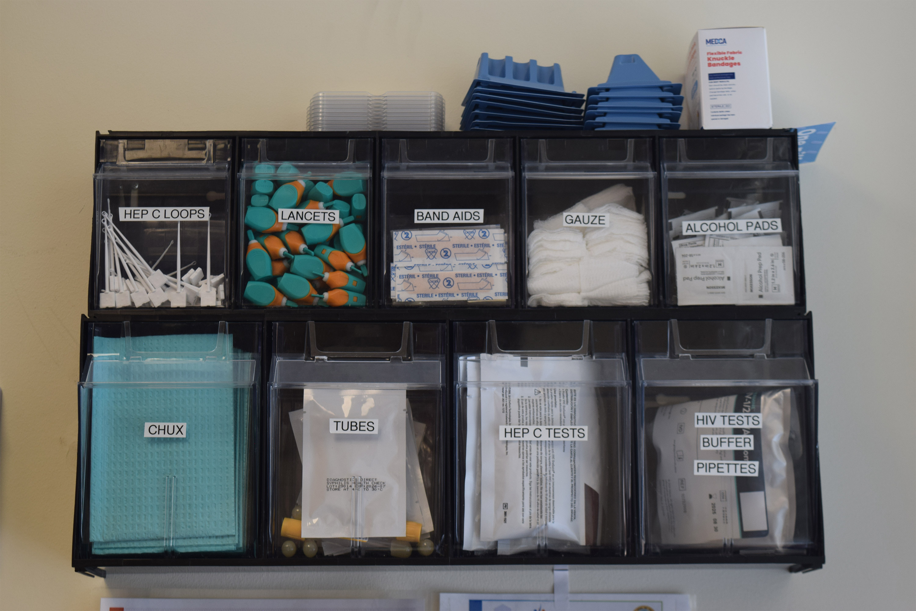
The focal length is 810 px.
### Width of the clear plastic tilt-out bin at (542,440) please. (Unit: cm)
about 14.0 centimetres

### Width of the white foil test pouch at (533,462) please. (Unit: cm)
about 9.6 centimetres

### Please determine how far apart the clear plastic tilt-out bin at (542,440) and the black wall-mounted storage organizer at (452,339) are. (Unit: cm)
about 11.1 centimetres

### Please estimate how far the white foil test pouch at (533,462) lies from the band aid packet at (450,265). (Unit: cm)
about 17.5 centimetres

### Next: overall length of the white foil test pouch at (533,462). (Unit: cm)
about 14.8 centimetres

